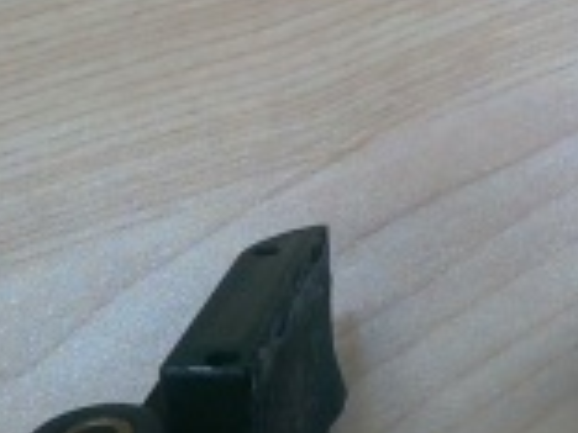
From the viewpoint of this photo, the spot at pixel (116, 301) is 12.0 centimetres away.
The distance between the lens and the spot at pixel (472, 246) is 11.4 centimetres.
The 3D distance between the spot at pixel (231, 338) and the spot at pixel (116, 301) comes to 5.0 centimetres.
